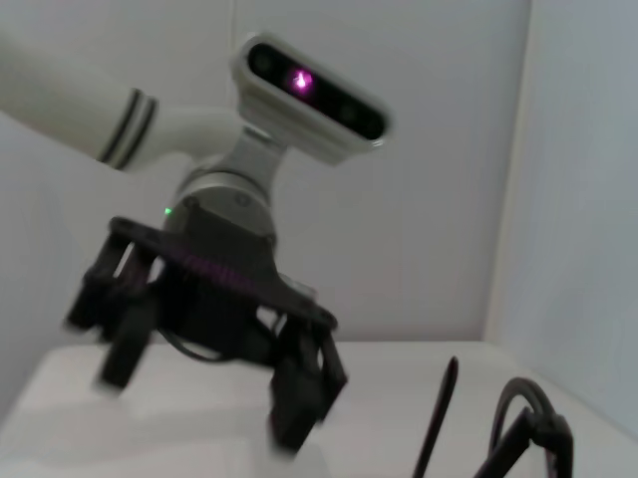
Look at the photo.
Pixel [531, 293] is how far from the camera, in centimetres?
75.6 centimetres
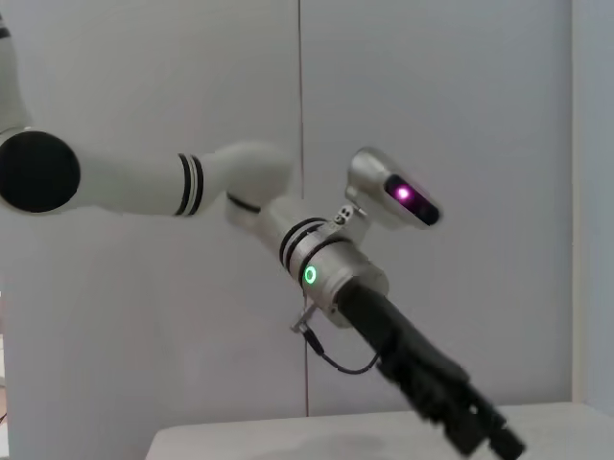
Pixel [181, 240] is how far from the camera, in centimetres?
73.7 centimetres
